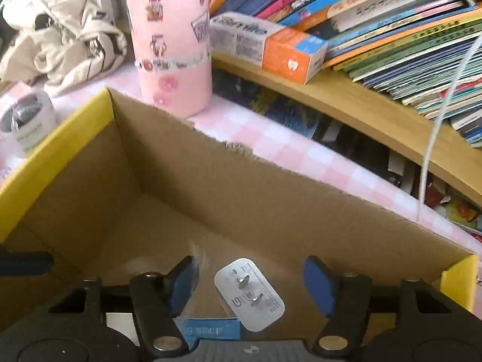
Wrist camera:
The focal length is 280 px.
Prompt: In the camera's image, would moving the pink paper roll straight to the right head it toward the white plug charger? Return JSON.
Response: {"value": "yes"}

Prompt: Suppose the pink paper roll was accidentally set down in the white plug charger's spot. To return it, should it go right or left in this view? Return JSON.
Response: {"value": "left"}

